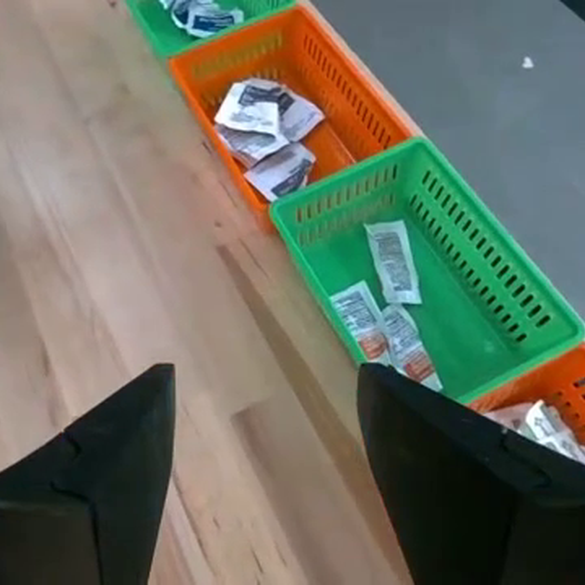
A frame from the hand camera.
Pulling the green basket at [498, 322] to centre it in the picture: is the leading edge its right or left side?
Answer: left
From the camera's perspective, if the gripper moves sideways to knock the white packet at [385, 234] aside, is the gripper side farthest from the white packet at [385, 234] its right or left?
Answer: left
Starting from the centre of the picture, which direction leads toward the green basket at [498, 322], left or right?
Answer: right
